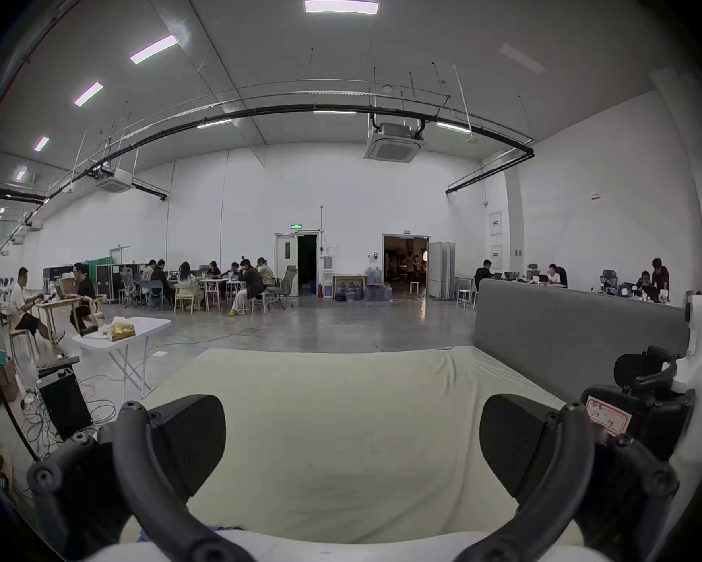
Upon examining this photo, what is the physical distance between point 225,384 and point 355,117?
694.8 cm

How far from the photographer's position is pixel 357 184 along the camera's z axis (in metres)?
7.157

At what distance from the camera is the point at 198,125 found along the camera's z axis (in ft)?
9.337

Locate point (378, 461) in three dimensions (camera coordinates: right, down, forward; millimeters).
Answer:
(87, 561, 557)

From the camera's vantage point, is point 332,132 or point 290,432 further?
point 332,132

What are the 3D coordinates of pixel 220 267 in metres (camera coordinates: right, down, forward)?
(-4.438, -0.490, 6.887)

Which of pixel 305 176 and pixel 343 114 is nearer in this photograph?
pixel 343 114

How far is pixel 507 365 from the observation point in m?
1.112

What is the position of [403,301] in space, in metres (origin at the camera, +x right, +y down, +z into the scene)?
(1.568, 0.613, 6.603)

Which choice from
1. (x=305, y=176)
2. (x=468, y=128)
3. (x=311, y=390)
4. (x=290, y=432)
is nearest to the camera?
(x=290, y=432)

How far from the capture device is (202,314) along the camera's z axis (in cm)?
441.9

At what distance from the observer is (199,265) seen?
22.311 ft

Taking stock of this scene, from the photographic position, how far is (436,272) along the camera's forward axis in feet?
22.448

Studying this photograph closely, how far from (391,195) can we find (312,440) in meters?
7.629

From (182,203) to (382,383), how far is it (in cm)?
908.7

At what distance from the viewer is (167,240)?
259.41 inches

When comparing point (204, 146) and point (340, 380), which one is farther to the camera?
point (204, 146)

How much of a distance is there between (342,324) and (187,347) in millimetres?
2662

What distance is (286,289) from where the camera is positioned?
545.6 cm

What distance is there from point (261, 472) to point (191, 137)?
862.3 cm

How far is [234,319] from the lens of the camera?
4.180 meters

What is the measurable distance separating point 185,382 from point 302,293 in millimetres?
6862

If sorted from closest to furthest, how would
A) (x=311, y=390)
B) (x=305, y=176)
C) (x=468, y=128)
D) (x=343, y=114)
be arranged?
1. (x=311, y=390)
2. (x=468, y=128)
3. (x=343, y=114)
4. (x=305, y=176)
